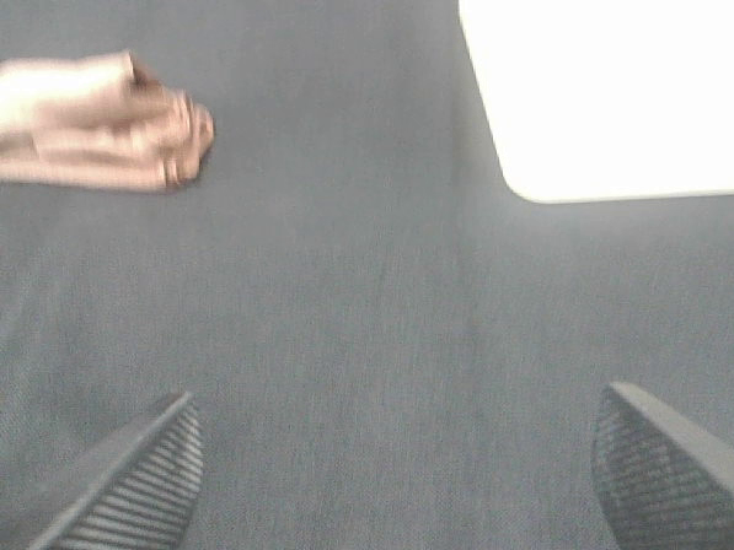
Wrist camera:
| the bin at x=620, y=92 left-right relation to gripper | Right. |
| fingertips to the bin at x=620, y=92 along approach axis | 28 cm. |
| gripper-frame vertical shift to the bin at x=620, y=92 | Up 4 cm. |
